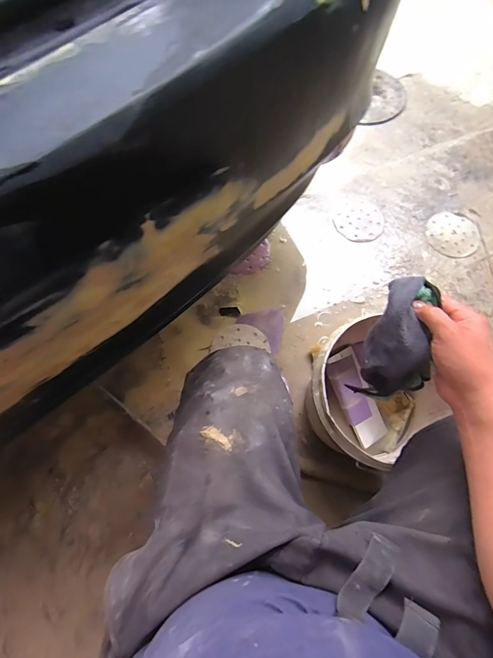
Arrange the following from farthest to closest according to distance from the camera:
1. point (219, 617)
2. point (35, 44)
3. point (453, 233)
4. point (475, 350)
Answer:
point (453, 233), point (475, 350), point (219, 617), point (35, 44)

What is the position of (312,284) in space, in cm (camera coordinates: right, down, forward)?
(17.7, -12.1, 95.2)

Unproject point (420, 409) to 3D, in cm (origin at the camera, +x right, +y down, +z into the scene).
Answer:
(36.9, 17.0, 74.7)

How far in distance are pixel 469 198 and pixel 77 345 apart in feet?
3.871

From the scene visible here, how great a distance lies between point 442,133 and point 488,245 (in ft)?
1.499

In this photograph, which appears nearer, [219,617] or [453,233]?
[219,617]

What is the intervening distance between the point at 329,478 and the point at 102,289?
0.634 metres

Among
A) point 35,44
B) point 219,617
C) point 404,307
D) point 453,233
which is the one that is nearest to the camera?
point 35,44

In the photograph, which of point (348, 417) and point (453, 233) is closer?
point (348, 417)

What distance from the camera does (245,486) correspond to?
1.463 ft

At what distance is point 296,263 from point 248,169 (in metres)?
0.572

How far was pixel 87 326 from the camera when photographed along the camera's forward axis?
387 mm

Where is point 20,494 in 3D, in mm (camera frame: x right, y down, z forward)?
(-494, 360, 771)

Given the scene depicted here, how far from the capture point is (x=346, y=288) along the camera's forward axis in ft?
3.100

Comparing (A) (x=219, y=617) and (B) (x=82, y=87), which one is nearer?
(B) (x=82, y=87)

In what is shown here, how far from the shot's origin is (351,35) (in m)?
0.406

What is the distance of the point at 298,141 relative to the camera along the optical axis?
47.3cm

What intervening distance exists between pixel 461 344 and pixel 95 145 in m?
0.404

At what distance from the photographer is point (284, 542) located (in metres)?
0.383

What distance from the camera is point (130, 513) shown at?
76.3 cm

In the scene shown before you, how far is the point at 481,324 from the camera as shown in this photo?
16.70 inches

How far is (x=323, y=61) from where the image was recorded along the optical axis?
0.403 metres

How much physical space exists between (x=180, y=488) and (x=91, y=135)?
0.379 m
